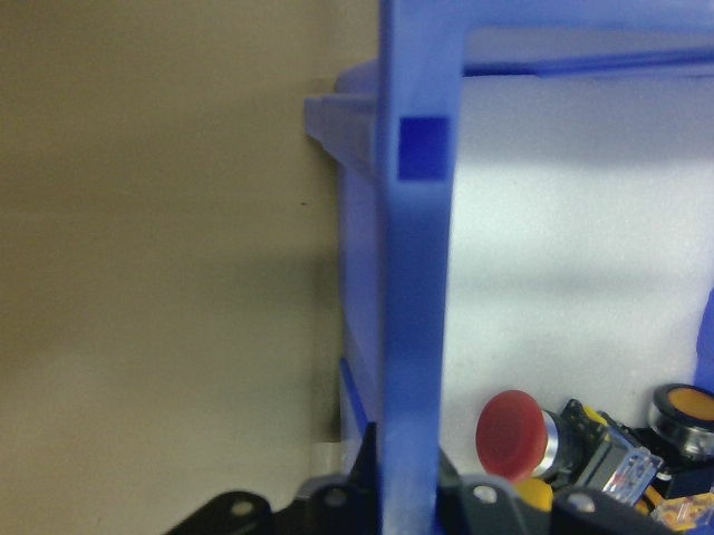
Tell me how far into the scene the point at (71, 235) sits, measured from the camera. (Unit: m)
0.21 meters
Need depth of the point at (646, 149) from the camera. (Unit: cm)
22 centimeters
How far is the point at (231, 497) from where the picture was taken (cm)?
11 centimeters
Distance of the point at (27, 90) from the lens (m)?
0.19 meters
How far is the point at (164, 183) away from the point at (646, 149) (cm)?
20 centimeters
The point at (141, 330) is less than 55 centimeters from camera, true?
yes
